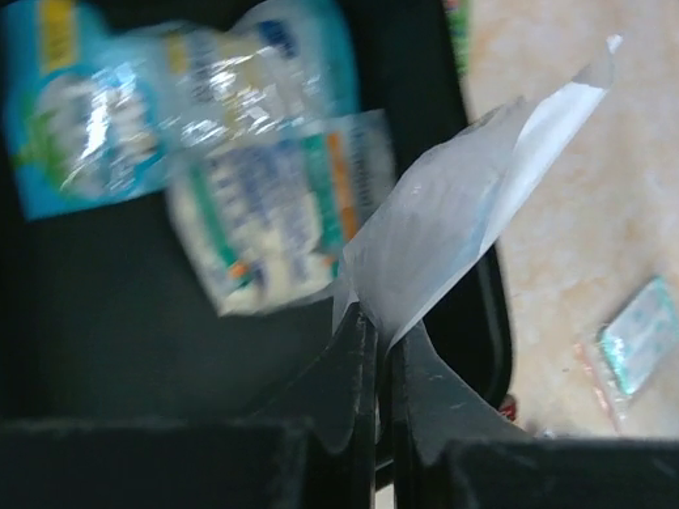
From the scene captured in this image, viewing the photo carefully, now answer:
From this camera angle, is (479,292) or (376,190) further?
(376,190)

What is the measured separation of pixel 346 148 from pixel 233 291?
0.100 m

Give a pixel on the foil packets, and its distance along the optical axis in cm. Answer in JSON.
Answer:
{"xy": [213, 183], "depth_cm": 27.7}

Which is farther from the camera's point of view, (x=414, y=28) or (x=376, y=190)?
(x=376, y=190)

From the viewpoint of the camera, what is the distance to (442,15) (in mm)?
263

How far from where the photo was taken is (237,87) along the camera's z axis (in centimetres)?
27.7

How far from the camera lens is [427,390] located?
0.089 m

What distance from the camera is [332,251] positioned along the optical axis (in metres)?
0.319

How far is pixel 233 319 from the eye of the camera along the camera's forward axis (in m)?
0.309

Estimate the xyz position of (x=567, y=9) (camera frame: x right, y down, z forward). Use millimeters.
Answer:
(174, -187, 416)

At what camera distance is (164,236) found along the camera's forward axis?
11.55 inches

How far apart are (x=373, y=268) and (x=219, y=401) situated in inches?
8.18

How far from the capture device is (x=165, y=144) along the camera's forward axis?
26.7cm

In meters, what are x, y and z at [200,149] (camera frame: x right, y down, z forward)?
(-0.066, -0.050, 0.275)

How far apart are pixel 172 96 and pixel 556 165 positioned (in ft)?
0.934

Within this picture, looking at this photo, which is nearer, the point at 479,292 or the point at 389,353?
the point at 389,353

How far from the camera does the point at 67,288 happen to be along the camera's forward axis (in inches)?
10.84

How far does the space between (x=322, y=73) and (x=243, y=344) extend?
0.499ft
